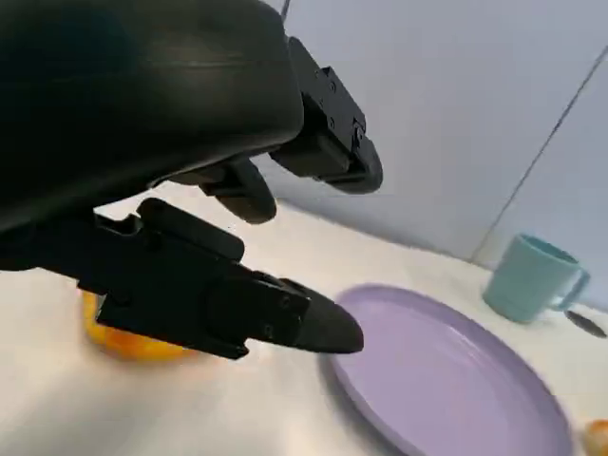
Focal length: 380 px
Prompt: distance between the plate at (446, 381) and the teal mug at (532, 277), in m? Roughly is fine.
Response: About 0.20 m apart.

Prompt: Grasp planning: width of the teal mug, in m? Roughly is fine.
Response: 0.10 m, roughly.

